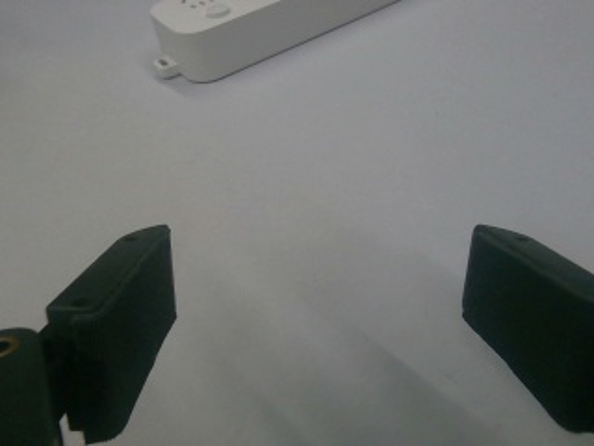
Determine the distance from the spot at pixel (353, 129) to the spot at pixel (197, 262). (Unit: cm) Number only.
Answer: 10.3
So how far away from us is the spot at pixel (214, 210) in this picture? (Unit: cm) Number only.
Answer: 17.3
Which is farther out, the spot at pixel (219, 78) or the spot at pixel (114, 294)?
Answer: spot at pixel (219, 78)
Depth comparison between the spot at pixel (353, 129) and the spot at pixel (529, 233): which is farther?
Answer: spot at pixel (353, 129)
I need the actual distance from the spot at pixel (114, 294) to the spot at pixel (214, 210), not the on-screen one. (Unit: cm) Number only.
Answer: 10.9
